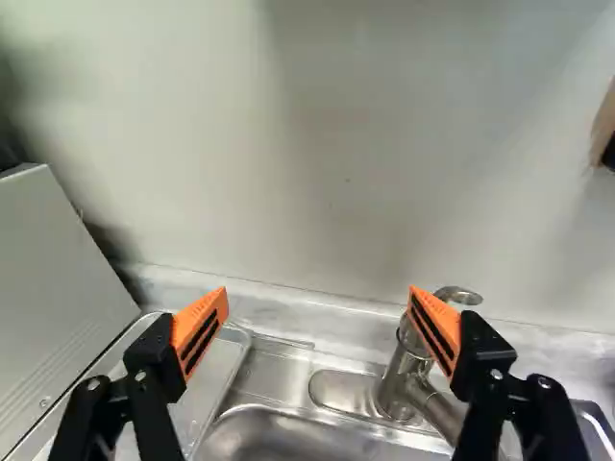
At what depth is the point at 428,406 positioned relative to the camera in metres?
0.208

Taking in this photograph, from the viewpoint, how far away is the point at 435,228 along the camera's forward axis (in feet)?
0.933

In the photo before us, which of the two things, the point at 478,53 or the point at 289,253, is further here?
the point at 289,253

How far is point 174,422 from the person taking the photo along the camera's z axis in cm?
31.7

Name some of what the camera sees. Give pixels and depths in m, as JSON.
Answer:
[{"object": "faucet", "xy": [404, 373], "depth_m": 0.257}, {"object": "tray", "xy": [207, 389], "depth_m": 0.351}]

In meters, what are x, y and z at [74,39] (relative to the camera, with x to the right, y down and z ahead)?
(-0.279, -0.232, 0.246)

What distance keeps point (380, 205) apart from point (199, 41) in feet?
0.850

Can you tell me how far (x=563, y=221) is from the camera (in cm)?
24.5

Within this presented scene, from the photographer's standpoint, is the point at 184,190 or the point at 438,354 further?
the point at 184,190

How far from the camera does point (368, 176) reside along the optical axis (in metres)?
0.266

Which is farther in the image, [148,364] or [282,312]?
[282,312]

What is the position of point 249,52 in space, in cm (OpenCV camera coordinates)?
(-6.5, -18.5, 22.2)

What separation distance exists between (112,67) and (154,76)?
0.056 metres

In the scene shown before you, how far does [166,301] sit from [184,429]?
0.761 ft

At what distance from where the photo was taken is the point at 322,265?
359 millimetres

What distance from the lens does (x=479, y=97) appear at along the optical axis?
0.668ft

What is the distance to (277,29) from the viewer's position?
207mm

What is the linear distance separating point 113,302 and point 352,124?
18.37 inches
